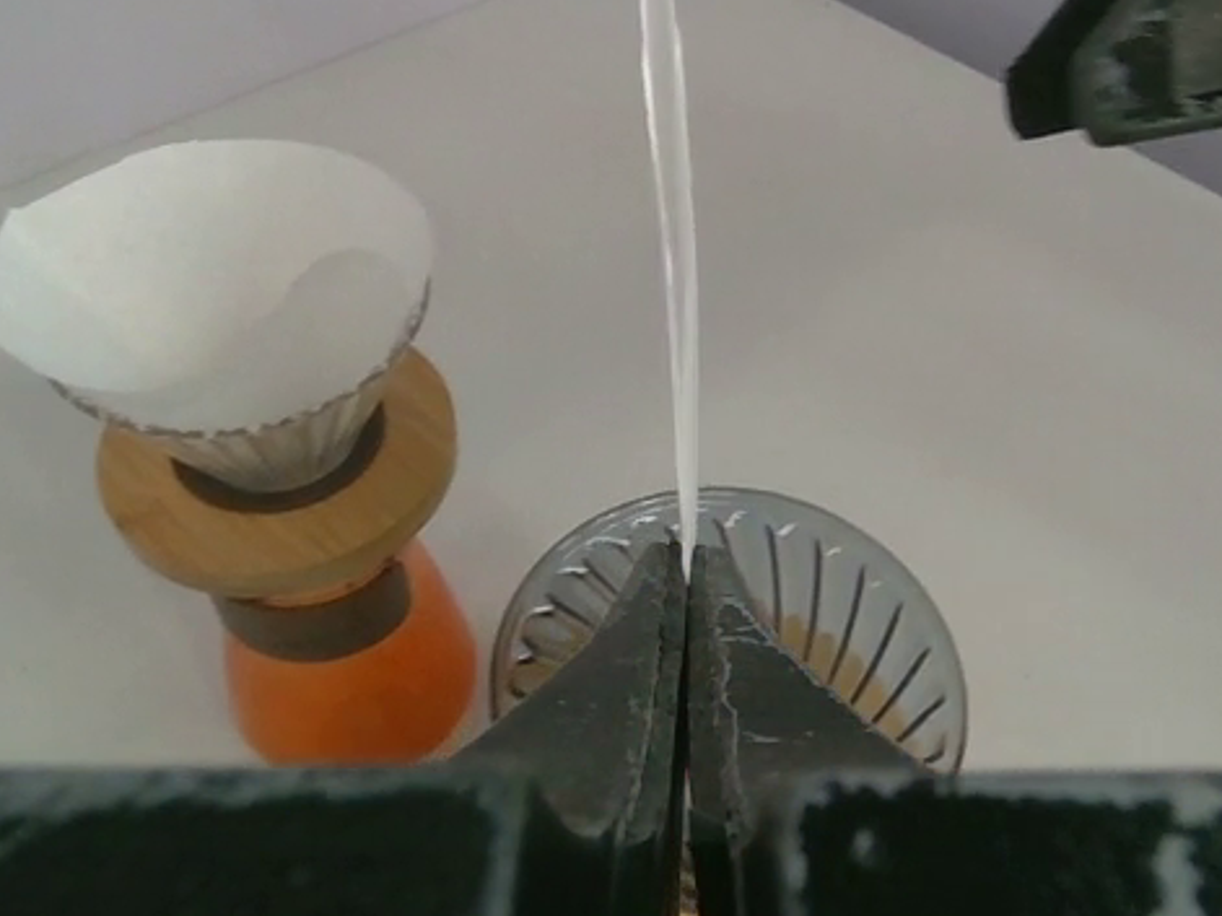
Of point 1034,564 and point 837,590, point 1034,564 is lower.
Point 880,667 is 14.1 cm above the tabletop.
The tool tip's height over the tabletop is 26.6 cm.
